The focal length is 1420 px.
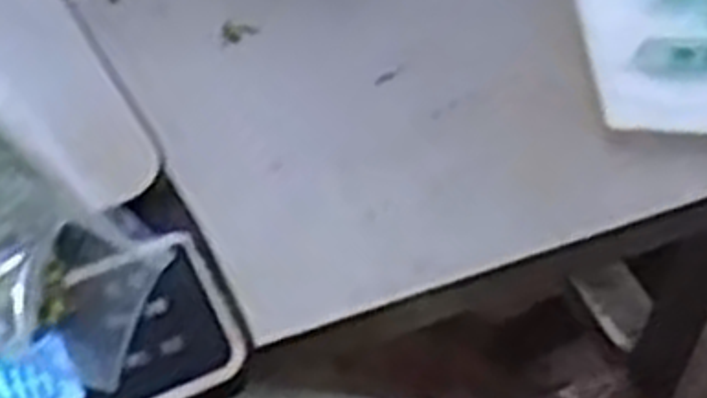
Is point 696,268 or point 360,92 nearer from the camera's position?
point 360,92

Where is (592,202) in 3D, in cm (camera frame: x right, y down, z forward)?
(10.1, 0.1, 61.1)

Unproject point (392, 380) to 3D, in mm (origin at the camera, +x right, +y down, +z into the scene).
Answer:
(30, 145, 1153)

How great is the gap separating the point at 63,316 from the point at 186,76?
17.2 centimetres

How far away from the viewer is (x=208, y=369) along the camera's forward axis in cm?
53.0

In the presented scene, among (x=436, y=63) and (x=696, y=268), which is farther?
(x=696, y=268)

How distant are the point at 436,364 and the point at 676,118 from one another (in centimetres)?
53.3

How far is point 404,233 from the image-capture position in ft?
1.93

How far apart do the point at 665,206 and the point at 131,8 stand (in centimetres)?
26.4

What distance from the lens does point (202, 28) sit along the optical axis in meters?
0.66

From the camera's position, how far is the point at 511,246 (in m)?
0.59

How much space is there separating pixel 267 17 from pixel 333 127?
0.08 m

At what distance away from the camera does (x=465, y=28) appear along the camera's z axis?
2.193 ft

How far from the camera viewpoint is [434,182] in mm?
608

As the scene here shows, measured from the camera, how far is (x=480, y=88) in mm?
643

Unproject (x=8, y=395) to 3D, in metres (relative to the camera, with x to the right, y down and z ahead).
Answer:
(-0.124, 0.070, 0.508)

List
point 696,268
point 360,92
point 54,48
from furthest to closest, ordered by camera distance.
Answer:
point 696,268, point 360,92, point 54,48

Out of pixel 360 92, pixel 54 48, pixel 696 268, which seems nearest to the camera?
pixel 54 48

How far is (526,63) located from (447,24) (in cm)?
4.7

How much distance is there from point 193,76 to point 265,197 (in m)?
0.08

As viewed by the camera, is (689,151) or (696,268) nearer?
(689,151)

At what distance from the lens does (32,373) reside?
511 millimetres

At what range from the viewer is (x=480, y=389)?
113.3 cm
